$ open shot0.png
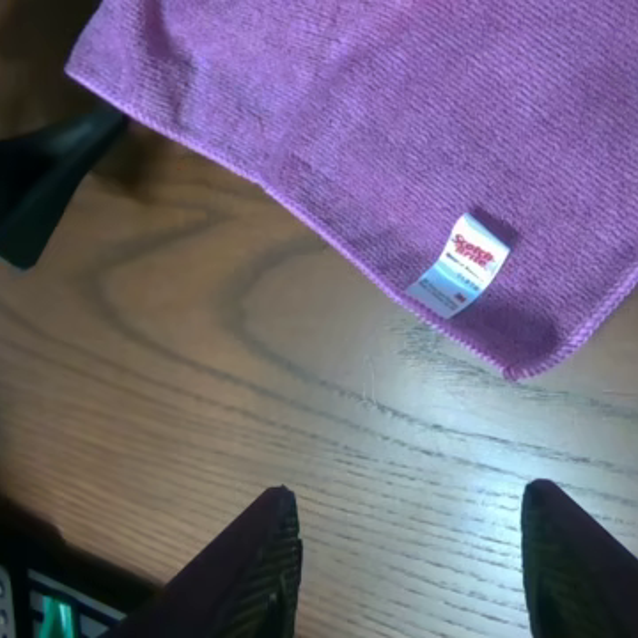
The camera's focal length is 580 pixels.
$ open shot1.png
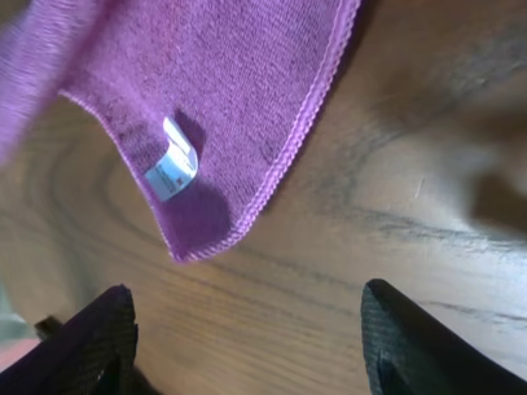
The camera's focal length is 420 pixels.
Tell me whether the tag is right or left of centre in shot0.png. Right.
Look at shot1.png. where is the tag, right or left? Left.
